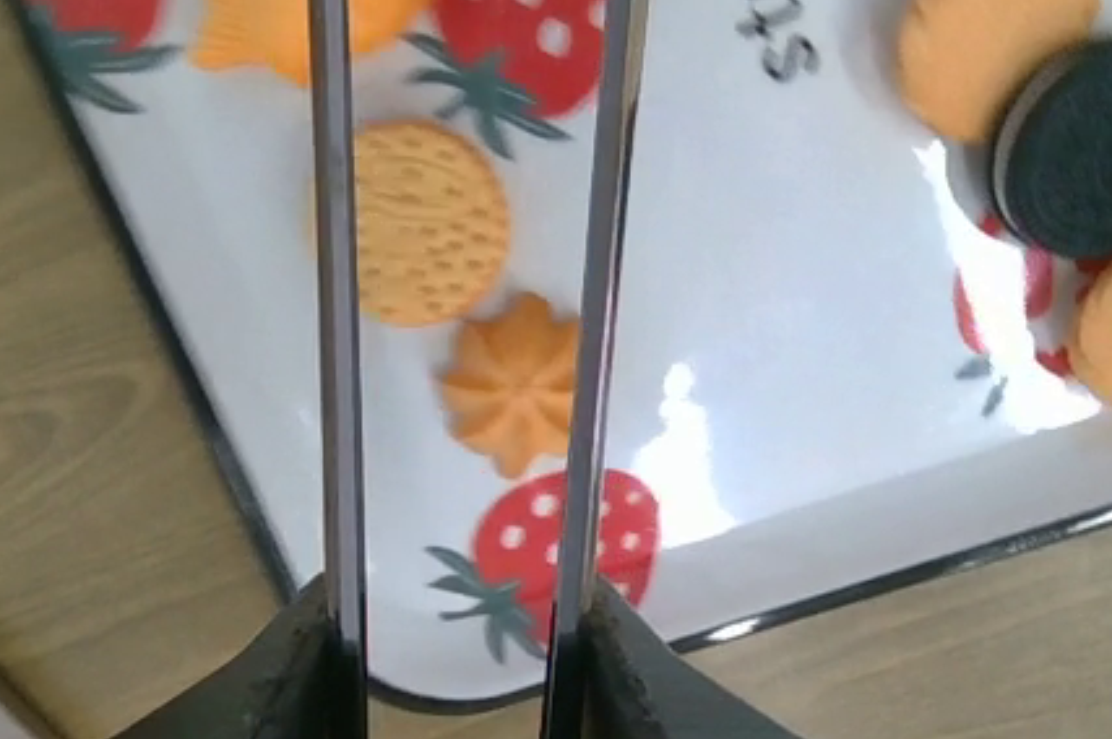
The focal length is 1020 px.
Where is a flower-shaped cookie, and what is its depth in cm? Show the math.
Location: (506, 389)
Endpoints: (498, 468), (517, 298)
Size in the image = sqrt((517 - 498)^2 + (468 - 298)^2) = 171 px
True size: about 4.3 cm
Distance = focal length * true size / size in the image = 1020 * 4.3 / 171 = 25.6 cm
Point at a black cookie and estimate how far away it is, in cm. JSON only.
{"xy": [1102, 144], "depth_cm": 20.9}
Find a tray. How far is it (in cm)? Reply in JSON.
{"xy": [855, 417], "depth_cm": 25.1}
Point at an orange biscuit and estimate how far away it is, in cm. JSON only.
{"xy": [1003, 6], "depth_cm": 20.5}
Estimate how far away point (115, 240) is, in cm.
24.8
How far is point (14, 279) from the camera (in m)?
0.270
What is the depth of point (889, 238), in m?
0.238
